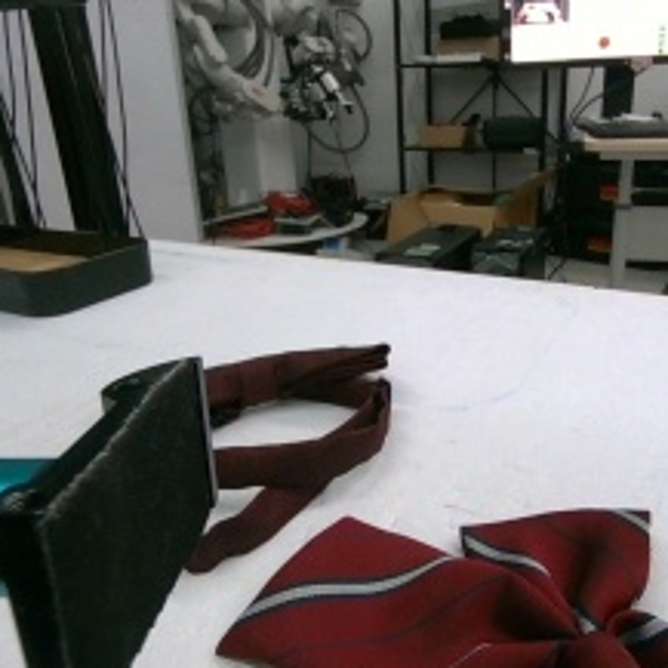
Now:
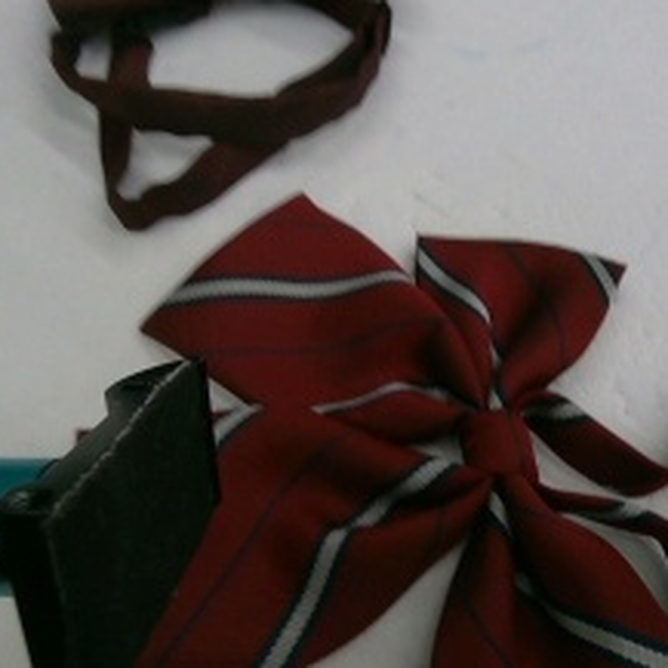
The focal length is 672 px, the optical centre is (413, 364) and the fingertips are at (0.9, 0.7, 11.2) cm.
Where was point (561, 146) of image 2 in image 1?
[552, 451]
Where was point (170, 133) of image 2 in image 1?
[228, 489]
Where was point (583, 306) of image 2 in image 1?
[629, 541]
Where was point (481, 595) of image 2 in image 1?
out of view
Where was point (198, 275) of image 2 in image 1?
[266, 591]
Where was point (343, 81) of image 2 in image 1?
[368, 427]
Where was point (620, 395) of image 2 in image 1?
out of view
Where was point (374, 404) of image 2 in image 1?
[469, 662]
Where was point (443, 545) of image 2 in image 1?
out of view
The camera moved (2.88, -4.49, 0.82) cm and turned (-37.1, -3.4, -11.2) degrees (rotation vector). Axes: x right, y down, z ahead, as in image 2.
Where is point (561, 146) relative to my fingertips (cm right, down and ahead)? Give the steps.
Same point in image 1: (552, 451)
Lens distortion: small
With the camera's turn undone = (552, 451) rotated by (37.1, 3.4, 11.2) degrees = (641, 18)
Shift in y = 18 − 146 = -128 px
Pixels from centre = 18 − 364 = -346 px
Depth = (focal length × move down − pixels from centre × move ahead) ÷ shift = (672 × (-4.49) − (-346) × 0.82) ÷ (-128) = (-3017.28 − (-283.72)) ÷ (-128) = -2733.56 ÷ (-128) = 21.4 cm
Right of the camera = (x − centre x) × depth ÷ focal length = (561 − 413) × 21.4 ÷ 672 = 4.7 cm
Down from the camera = (y − centre y) × depth ÷ focal length = (146 − 364) × 21.4 ÷ 672 = -6.9 cm
Offset = (right, down, depth) − fingertips = (4.7, -6.9, 21.4) − (0.9, 0.7, 11.2) = (3.8, -7.6, 10.2) cm
Between the fingers? no
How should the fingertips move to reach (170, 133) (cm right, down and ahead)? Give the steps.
Same point in image 1: (228, 489)
Lens distortion: small
With the camera's turn undone = (228, 489) rotated by (37.1, 3.4, 11.2) degrees = (277, -9)
Shift in y = -9 − 133 = -142 px
Pixels from centre = -9 − 364 = -373 px
Depth = (focal length × move down − pixels from centre × move ahead) ÷ shift = (672 × (-4.49) − (-373) × 0.82) ÷ (-142) = (-3017.28 − (-305.86)) ÷ (-142) = -2711.42 ÷ (-142) = 19.1 cm
Right of the camera = (x − centre x) × depth ÷ focal length = (170 − 413) × 19.1 ÷ 672 = -6.9 cm
Down from the camera = (y − centre y) × depth ÷ focal length = (133 − 364) × 19.1 ÷ 672 = -6.6 cm
Offset = (right, down, depth) − fingertips = (-6.9, -6.6, 19.1) − (0.9, 0.7, 11.2) = (-7.8, -7.3, 7.9) cm
Between the fingers? no
